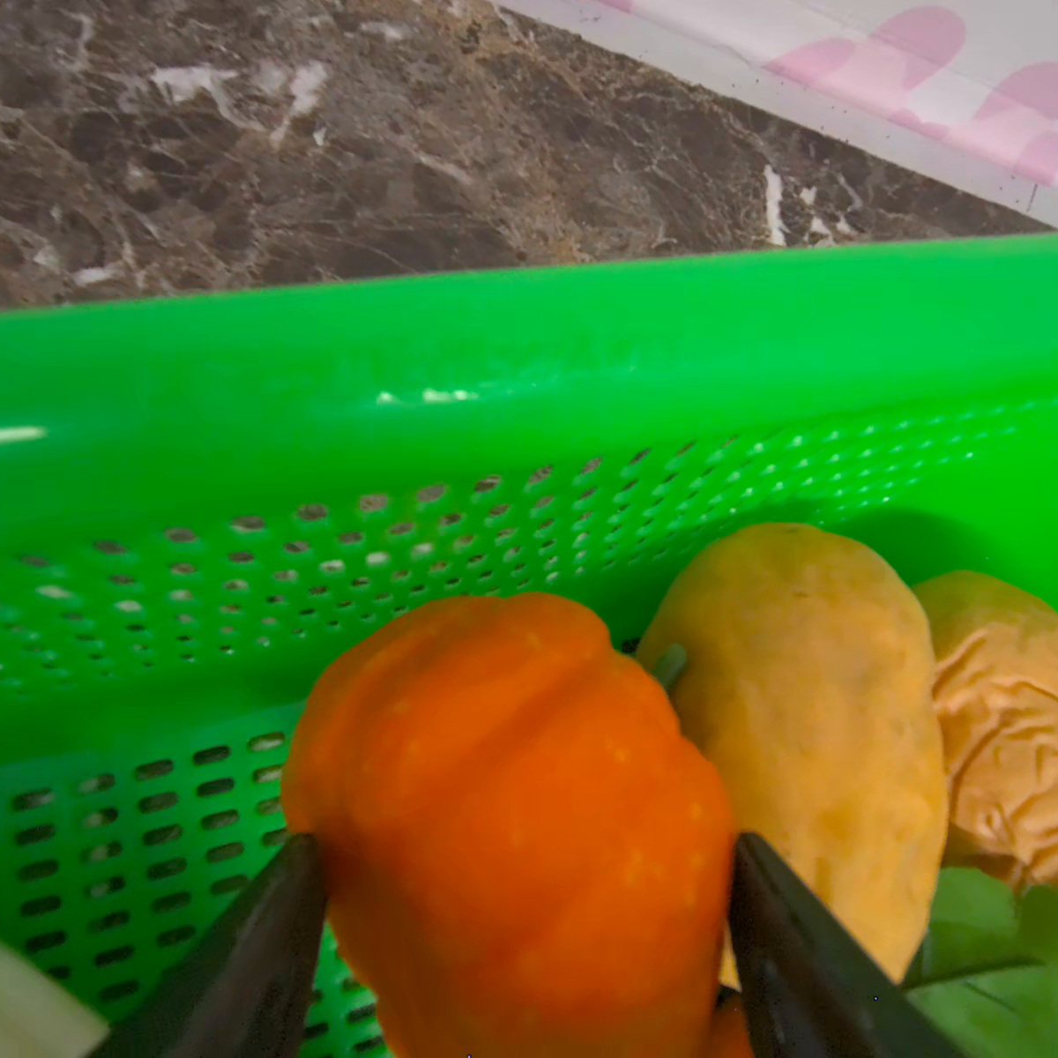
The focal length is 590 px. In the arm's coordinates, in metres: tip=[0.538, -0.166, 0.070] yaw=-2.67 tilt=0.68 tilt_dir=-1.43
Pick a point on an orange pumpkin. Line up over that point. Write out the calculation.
Orange pumpkin: pixel (513, 825)
Where the gripper would land: (515, 870)
Gap right in the image ≈ -0.005 m
Gap up in the image ≈ 0.012 m
Image right, in the arm's axes = (cos(yaw), sin(yaw)) = (cos(-2.67), sin(-2.67)) = (-0.891, -0.454)
Image up, in the arm's axes = (-sin(yaw), cos(yaw)) = (0.454, -0.891)
Move = gap right × image right + gap up × image up = -0.005 × (-0.891, -0.454) + 0.012 × (0.454, -0.891) = (0.010, -0.008) m
Target = tip + move = (0.538, -0.166) + (0.010, -0.008) = (0.548, -0.174) m
Distance to move = √(0.010² + (-0.008)²) = 0.013 m
Already lined up (within 0.02 m)? 0.013 < 0.02, so yes
